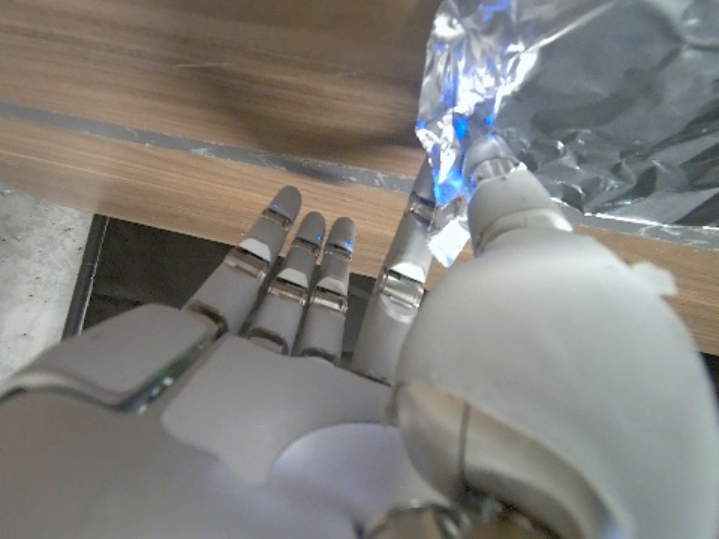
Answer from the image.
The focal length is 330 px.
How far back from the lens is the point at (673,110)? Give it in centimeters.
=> Approximately 10.4 cm.
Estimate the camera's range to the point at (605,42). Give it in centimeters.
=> The depth is 8.9 cm.
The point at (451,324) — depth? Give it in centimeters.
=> I'd say 5.9 cm.
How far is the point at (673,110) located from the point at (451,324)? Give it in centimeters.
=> Roughly 10.1 cm.
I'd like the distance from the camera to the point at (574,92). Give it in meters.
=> 0.102 m, roughly.
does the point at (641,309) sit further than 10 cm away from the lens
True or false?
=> False
